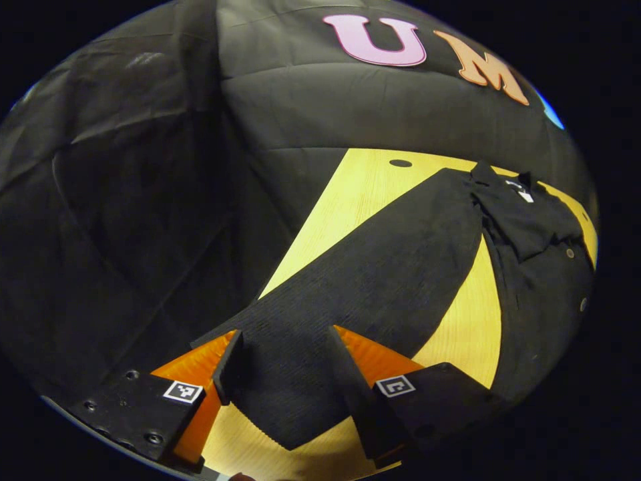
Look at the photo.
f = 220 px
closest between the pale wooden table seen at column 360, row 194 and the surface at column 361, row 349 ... surface at column 361, row 349
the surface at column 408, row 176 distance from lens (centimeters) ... 36.4
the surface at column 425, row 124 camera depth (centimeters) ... 48.9
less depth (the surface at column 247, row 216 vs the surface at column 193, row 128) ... surface at column 193, row 128
